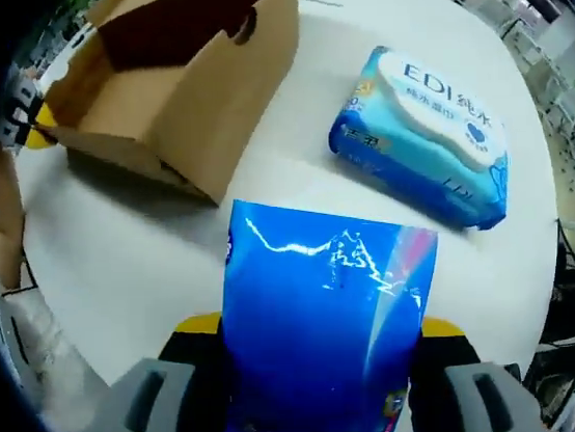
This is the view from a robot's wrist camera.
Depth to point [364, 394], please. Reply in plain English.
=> Point [364, 394] is at a depth of 2.6 in.
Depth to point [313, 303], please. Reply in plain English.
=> Point [313, 303] is at a depth of 2.9 in.
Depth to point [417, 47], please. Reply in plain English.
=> Point [417, 47] is at a depth of 7.9 in.
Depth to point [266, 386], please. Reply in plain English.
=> Point [266, 386] is at a depth of 2.8 in.
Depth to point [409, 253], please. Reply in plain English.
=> Point [409, 253] is at a depth of 2.9 in.
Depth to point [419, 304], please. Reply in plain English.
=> Point [419, 304] is at a depth of 2.8 in.
